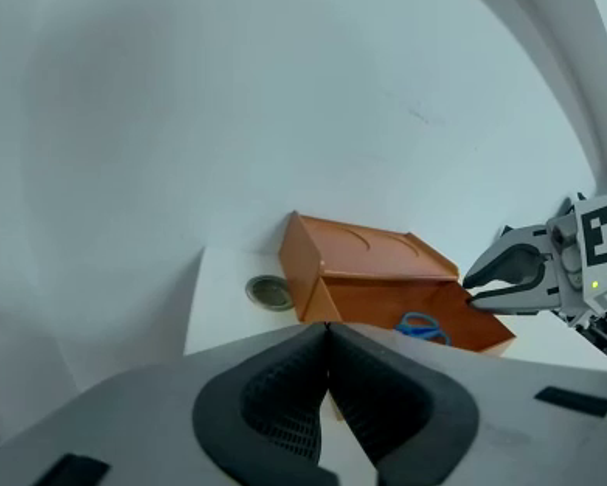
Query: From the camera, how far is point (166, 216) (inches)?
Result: 12.6 in
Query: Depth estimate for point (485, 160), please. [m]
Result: 0.426 m
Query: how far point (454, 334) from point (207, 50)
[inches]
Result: 20.9 in
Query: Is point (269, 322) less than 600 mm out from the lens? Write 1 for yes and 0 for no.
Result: 1
